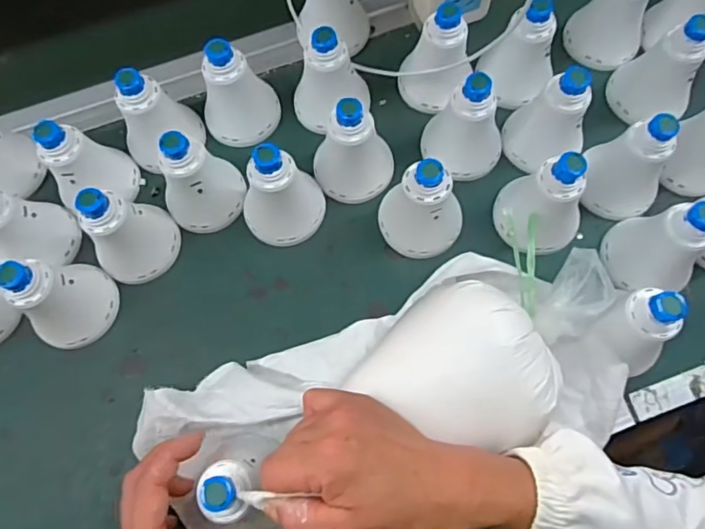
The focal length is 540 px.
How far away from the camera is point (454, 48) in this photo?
41.5 centimetres

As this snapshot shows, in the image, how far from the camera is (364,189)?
0.43 m

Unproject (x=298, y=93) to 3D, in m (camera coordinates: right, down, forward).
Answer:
(-0.047, -0.147, 0.464)

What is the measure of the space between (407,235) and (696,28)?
0.845ft

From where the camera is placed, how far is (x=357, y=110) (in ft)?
1.24

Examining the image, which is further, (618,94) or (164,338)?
(618,94)

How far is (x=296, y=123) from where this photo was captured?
472 mm

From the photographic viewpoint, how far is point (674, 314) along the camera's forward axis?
323mm

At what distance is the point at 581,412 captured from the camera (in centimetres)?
37.7

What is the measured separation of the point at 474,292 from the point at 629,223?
152 mm

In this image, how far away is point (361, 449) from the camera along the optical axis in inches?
10.36

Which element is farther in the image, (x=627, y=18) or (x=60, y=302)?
(x=627, y=18)

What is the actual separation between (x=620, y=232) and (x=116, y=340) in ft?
1.28

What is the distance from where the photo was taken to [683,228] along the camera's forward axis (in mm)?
351

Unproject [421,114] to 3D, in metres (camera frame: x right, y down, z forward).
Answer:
(0.061, -0.131, 0.470)

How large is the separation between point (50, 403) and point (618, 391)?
40.8 centimetres

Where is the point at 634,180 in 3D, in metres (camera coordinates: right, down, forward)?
(0.213, -0.063, 0.406)

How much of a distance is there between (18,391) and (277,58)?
1.148 ft

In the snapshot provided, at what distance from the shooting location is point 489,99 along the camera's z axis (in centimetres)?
38.9

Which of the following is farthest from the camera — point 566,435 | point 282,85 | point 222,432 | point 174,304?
point 282,85

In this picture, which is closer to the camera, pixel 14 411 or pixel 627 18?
pixel 14 411

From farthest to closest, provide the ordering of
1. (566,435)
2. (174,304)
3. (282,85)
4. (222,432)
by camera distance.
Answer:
(282,85)
(174,304)
(222,432)
(566,435)

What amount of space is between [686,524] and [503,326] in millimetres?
134
